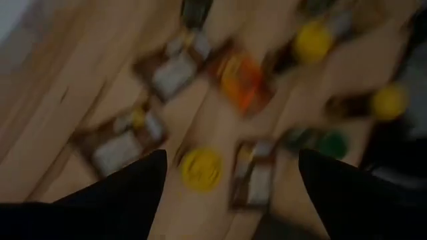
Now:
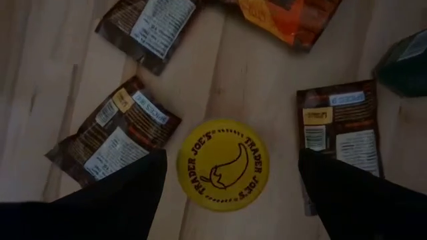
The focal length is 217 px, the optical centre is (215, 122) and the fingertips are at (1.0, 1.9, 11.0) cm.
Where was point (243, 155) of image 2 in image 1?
[211, 170]
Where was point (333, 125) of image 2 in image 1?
[252, 161]
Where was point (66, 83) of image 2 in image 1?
[95, 92]
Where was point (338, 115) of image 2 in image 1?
[256, 156]
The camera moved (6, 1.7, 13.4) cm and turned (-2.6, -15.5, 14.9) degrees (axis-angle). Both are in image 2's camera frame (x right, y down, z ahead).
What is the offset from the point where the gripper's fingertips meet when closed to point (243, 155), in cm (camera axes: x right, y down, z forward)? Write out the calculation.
Same point in image 1: (211, 170)
Lens distortion: small
Corrected for the turn = (211, 170) rotated by (2.6, 15.5, -14.9) degrees = (282, 153)
Shift in x = 282 - 243 = 39 px
Pixels from centre = 282 - 215 = 67 px
Depth = (focal length * move right - pixels from centre * move ahead) / shift = (217 * 6 - 67 * 13.4) / 39 = (1302 - 897.8) / 39 = 404.2 / 39 = 10.4 cm
Right of the camera = (x - centre x) * depth / focal length = (243 - 215) * 10.4 / 217 = 1.3 cm
Down from the camera = (y - centre y) * depth / focal length = (155 - 122) * 10.4 / 217 = 1.6 cm
From the fingertips = (right, down, depth) - fingertips = (1.3, 1.6, 10.4) - (1.0, 1.9, 11.0) = (0.3, -0.3, -0.6) cm
Is that point where the fingertips would close? yes
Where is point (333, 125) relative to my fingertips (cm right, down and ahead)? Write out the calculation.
Same point in image 1: (252, 161)
Lens distortion: small
Corrected for the turn = (252, 161) rotated by (2.6, 15.5, -14.9) degrees = (325, 134)
Shift in y = 134 - 125 = 9 px, too small to triangulate
Depth ~ 19.7 cm
Right of the camera = (x - centre x) * depth / focal length = (333 - 215) * 19.7 / 217 = 10.7 cm
Down from the camera = (y - centre y) * depth / focal length = (125 - 122) * 19.7 / 217 = 0.3 cm
From the fingertips = (right, down, depth) - fingertips = (10.7, 0.3, 19.7) - (1.0, 1.9, 11.0) = (9.7, -1.6, 8.7) cm
Is that point where the fingertips would close? no
